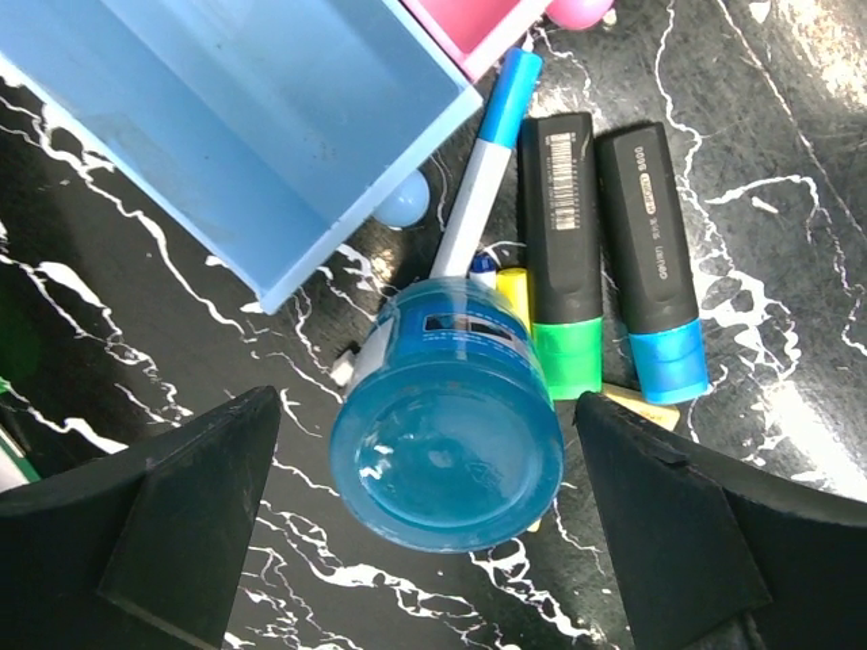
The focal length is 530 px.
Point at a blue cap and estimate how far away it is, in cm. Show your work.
Pixel: (669, 358)
Endpoints: (638, 372), (705, 357)
Apparent size = sqrt((705 - 638)**2 + (372 - 357)**2) = 69 px
True size ~ 2.6 cm
Depth = focal length * true size / apparent size = 530 * 2.6 / 69 = 20.0 cm
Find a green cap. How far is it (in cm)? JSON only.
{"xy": [571, 345], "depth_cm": 20.1}
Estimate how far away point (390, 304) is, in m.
0.196
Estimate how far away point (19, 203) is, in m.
0.203
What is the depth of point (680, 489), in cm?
8.9
